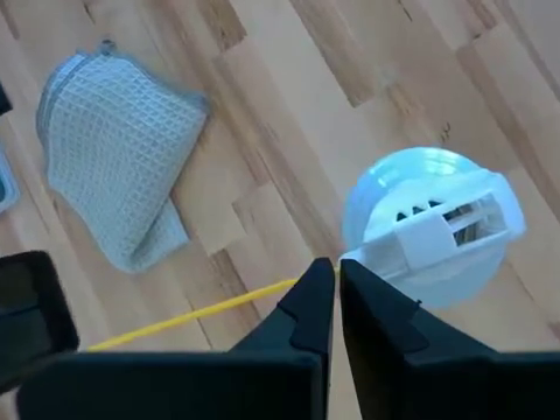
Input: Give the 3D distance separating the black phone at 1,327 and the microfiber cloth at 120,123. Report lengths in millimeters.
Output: 171 millimeters
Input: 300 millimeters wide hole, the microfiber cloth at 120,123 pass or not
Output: Yes
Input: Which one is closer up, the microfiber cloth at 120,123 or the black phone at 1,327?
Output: The black phone
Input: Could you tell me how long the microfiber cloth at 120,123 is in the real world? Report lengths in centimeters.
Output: 17.2 centimeters
